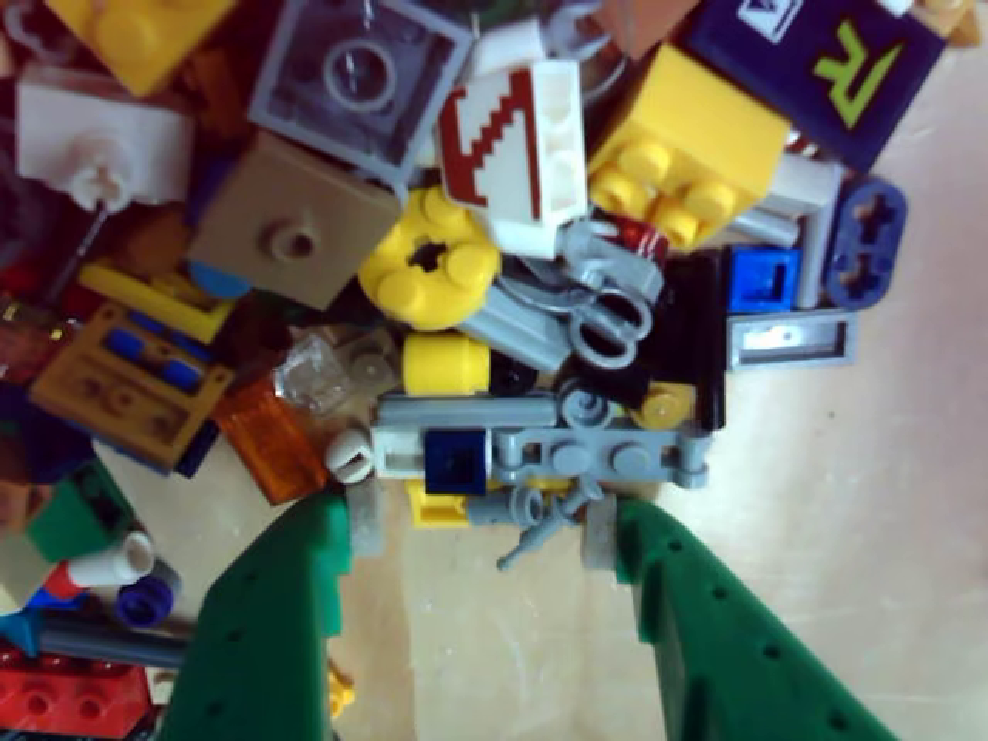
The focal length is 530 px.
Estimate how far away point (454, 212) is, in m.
0.070
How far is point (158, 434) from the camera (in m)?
0.071
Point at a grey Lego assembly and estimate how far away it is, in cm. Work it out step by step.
Location: (800, 338)
Opposite edges: (728, 342), (857, 335)
Size in the image = sqrt((857 - 728)^2 + (342 - 335)^2) = 129 px
True size: about 2.1 cm
Depth = focal length * true size / size in the image = 530 * 2.1 / 129 = 8.6 cm
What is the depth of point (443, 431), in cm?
8.7
